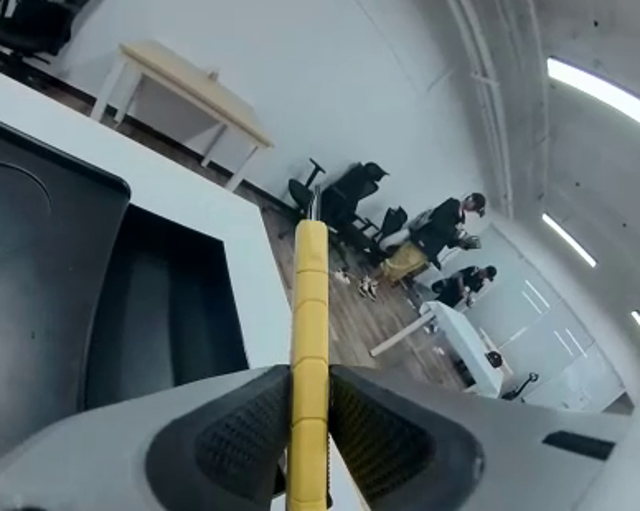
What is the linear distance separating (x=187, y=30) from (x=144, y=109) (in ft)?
2.290

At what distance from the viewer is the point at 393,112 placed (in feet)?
7.924

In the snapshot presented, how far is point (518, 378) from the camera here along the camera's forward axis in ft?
11.435

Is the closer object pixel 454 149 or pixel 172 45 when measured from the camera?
pixel 172 45

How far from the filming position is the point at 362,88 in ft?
6.918

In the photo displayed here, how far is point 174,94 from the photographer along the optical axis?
1544 millimetres

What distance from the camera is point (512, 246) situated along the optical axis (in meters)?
4.153

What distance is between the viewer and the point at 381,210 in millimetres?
3489

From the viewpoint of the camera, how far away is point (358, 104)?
2.229 meters

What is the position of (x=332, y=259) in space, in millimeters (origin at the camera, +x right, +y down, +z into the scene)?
(140, 47, 2784)

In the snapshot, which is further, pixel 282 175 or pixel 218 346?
pixel 282 175

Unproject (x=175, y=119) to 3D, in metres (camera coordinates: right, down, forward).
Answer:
(-1.176, -1.112, 1.687)

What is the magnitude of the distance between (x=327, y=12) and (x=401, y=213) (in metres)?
2.402

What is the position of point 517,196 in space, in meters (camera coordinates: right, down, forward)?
(3.756, -1.069, 3.990)

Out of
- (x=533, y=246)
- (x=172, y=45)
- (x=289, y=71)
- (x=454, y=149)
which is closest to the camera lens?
(x=172, y=45)

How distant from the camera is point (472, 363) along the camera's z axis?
4.725ft

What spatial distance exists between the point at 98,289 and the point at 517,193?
5.520m

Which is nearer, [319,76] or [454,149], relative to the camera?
[319,76]

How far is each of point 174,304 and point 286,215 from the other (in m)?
2.551

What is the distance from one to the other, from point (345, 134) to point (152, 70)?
196.2 centimetres

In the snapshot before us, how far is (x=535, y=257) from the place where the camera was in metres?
3.824

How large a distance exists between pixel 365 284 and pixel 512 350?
3.259 meters

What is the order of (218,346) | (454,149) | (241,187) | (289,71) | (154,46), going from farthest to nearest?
(454,149) → (241,187) → (289,71) → (154,46) → (218,346)
